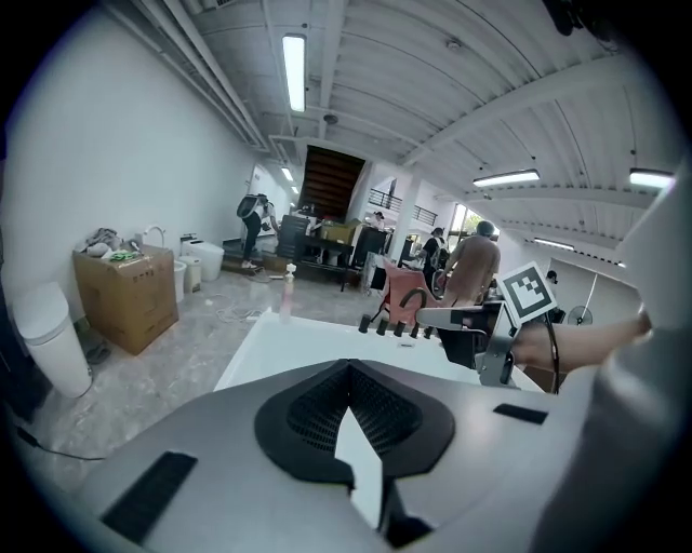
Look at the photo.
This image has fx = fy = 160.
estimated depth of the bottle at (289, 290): 0.67 m
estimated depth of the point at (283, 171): 4.32 m
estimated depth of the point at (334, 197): 4.42 m
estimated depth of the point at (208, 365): 0.85 m
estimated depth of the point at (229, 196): 2.80 m
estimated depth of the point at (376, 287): 3.14 m
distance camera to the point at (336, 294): 2.81 m
